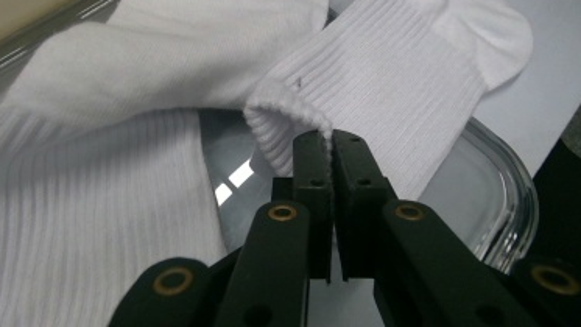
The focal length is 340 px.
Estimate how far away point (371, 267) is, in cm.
7.4
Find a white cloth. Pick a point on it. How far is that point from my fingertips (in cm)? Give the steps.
Where the fingertips would meet: pixel (320, 162), depth ≈ 11.4 cm
White cloth: pixel (388, 78), depth ≈ 13.3 cm
Forward = object depth − fingertip depth = 13.3 − 11.4 = 1.9 cm
Right of the fingertips ≈ 2.8 cm
Down from the fingertips ≈ -3.2 cm
Total distance = √(forward² + right² + down²) = √(1.9² + 2.8² + (-3.2)²) = 4.7 cm
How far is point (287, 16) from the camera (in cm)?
11.8
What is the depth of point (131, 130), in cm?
10.2
